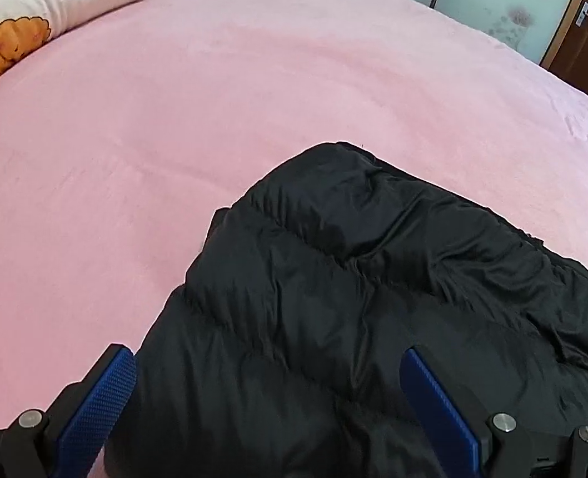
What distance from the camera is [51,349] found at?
0.202m

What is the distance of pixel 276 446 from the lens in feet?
0.472

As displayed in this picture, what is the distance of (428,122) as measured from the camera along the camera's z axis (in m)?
0.450

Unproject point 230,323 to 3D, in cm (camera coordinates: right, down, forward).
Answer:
(-3.4, 4.6, 18.0)

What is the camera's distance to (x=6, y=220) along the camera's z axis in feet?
0.836

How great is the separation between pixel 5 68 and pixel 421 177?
71.4 centimetres

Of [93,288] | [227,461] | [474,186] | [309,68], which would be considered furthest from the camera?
[309,68]

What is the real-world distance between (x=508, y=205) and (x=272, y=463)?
15.90 inches

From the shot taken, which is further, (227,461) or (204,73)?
(204,73)

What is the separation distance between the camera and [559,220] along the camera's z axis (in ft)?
1.282

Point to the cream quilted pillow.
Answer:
(26, 17)

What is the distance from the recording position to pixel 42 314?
0.216 metres

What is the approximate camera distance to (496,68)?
2.310ft

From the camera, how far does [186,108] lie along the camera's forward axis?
1.258ft

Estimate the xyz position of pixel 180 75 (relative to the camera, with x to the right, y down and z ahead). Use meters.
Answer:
(-0.154, -0.233, 0.427)

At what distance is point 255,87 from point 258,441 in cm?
41.4

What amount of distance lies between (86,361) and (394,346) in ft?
0.683

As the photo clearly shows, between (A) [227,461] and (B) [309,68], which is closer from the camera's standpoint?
(A) [227,461]
